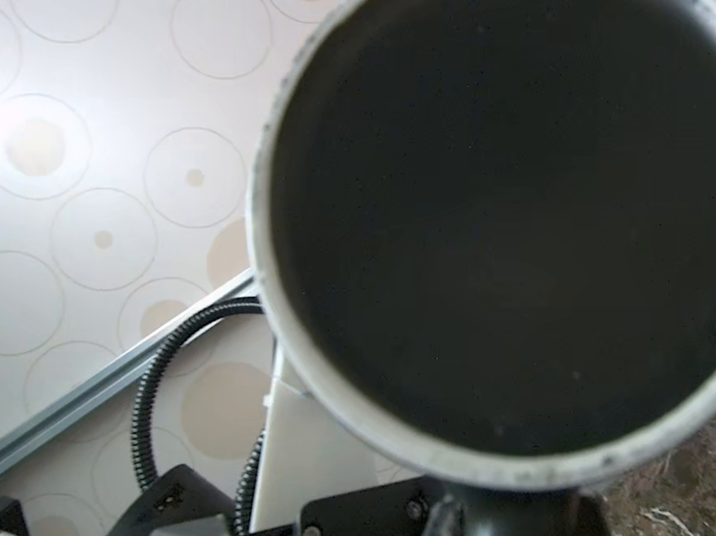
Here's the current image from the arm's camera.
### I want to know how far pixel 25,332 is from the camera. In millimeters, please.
718 millimeters.

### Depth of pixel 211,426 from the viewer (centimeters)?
72.2 centimeters.

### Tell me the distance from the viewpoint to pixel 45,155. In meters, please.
0.695 meters.

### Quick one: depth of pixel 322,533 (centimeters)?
22.0 centimeters.

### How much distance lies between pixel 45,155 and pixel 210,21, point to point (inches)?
8.5 inches.

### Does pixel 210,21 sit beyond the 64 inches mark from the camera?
No.

